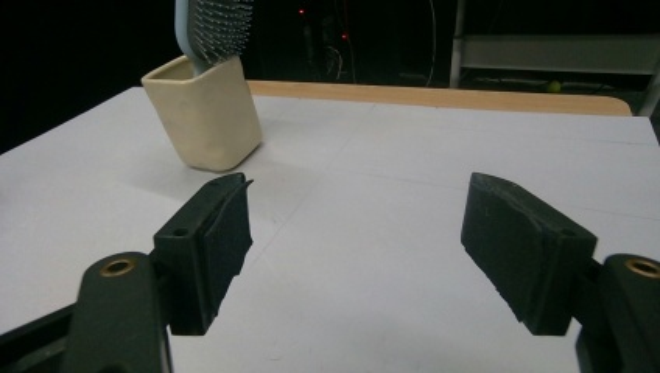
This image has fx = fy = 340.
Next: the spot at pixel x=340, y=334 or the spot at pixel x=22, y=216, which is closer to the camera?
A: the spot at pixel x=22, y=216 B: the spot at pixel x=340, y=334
B
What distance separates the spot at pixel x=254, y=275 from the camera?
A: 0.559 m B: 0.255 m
B
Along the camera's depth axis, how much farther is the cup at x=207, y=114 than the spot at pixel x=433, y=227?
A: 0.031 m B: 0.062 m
B
